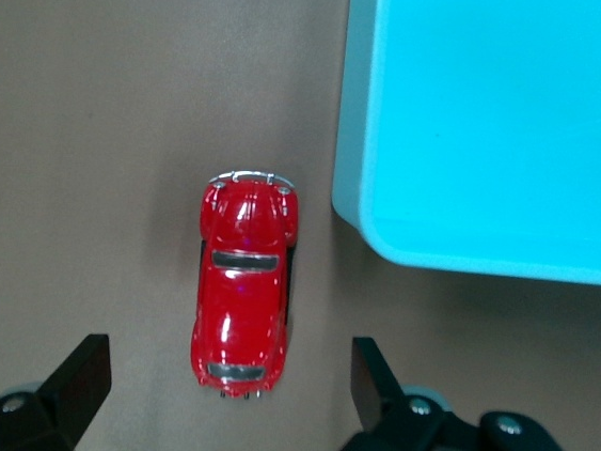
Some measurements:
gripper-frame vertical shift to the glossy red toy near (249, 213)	0.048 metres up
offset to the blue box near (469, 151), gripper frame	0.120 metres right, then 0.077 metres up, then 0.060 metres forward
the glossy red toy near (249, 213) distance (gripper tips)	0.061 metres
